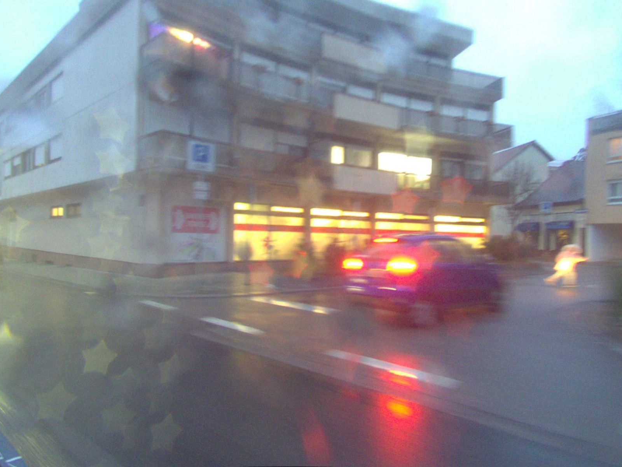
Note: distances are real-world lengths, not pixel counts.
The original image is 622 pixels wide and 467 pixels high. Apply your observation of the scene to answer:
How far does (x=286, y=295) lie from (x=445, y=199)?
1216 centimetres

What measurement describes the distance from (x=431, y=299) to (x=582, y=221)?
2786 centimetres

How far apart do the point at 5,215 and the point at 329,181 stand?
1071 inches

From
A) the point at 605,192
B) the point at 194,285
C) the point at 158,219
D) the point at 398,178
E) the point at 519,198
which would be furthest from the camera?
the point at 519,198

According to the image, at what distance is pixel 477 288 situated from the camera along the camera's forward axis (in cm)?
701

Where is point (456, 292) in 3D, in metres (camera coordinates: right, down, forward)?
(2.44, 0.97, 6.66)

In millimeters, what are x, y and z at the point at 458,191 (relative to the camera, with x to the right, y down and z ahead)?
(7584, -2119, 20475)

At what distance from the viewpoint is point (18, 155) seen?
23.1m

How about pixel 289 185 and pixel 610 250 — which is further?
pixel 610 250

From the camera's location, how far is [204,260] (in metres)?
15.0

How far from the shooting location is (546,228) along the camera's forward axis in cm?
2952

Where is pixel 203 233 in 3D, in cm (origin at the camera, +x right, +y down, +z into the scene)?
(-419, 0, 1493)

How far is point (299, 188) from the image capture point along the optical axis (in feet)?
51.8

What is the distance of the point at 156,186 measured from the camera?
1357 cm

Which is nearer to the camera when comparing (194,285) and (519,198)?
(194,285)

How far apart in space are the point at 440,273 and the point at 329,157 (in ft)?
37.3

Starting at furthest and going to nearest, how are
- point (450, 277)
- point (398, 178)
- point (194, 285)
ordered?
point (398, 178) > point (194, 285) > point (450, 277)

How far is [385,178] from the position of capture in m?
18.2

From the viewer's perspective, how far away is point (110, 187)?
1609 centimetres

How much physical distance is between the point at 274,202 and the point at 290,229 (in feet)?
4.98

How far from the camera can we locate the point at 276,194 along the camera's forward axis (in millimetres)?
17188

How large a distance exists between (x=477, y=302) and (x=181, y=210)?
35.5 ft

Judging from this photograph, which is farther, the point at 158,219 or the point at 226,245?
the point at 226,245
